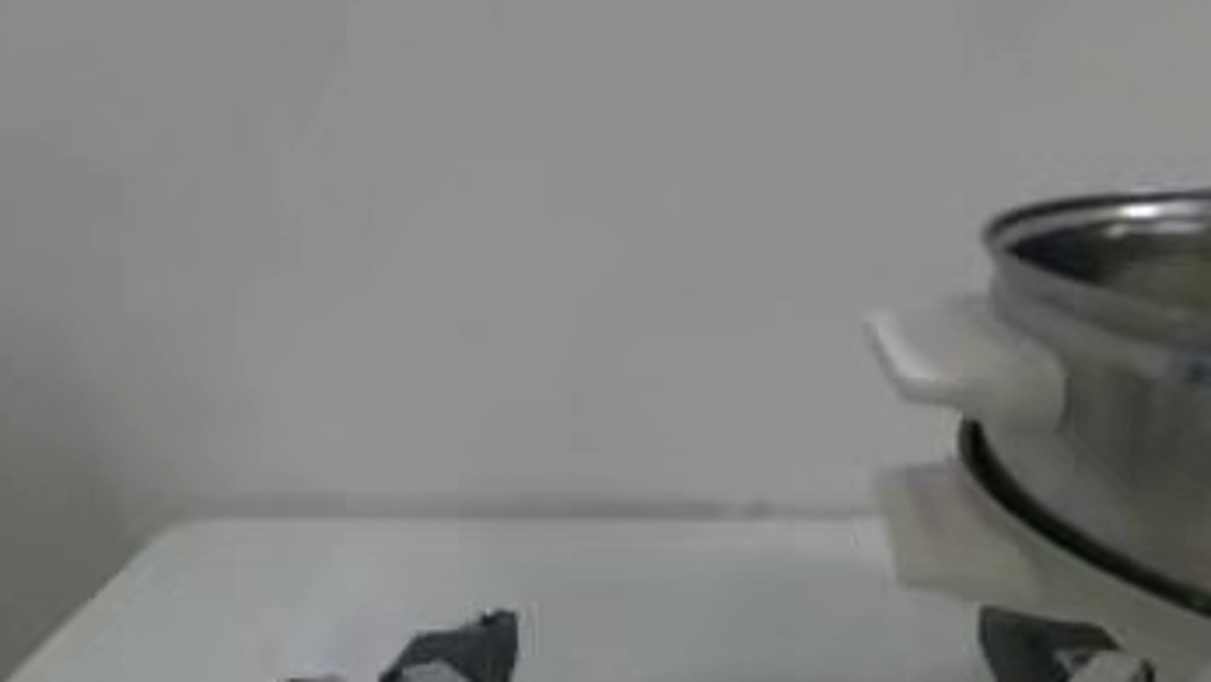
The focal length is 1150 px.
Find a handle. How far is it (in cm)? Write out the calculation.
Location: (967, 365)
Opposite edges: (880, 360), (1055, 360)
Apparent span = 1055 - 880 = 175 px
Actual span ≈ 4.9 cm
Depth = focal length * actual span / apparent span = 1150 * 4.9 / 175 = 32.2 cm
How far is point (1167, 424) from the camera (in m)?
0.281
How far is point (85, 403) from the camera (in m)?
0.688
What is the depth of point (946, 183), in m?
0.651
